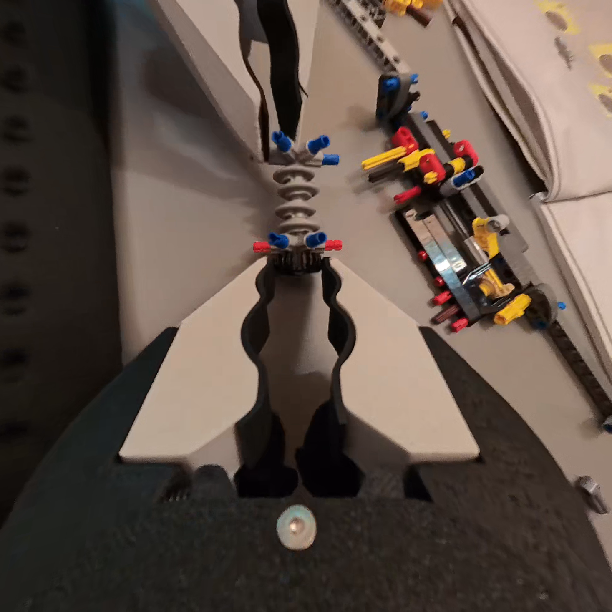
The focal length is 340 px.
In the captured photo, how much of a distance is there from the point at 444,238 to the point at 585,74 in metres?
0.196

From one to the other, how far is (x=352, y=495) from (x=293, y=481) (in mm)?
27

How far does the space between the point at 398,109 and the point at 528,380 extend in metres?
0.162

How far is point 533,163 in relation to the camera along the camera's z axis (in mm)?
205

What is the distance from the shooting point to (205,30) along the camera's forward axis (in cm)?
10.3

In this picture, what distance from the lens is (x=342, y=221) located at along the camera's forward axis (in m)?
0.172

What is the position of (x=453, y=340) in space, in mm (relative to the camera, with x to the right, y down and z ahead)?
(76, 18, 175)

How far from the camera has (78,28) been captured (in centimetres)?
13.8

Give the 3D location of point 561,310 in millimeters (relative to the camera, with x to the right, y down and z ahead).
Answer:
(143, 2, 189)

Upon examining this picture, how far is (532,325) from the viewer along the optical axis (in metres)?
0.190

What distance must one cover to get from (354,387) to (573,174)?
223 millimetres

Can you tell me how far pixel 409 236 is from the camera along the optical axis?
0.590 ft

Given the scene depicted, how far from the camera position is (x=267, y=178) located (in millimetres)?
166

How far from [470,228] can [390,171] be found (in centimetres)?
5.6

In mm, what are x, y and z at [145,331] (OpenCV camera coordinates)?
(-65, 10, 137)

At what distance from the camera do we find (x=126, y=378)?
0.259ft

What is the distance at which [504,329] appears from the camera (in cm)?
18.5

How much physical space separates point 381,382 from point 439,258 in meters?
0.116
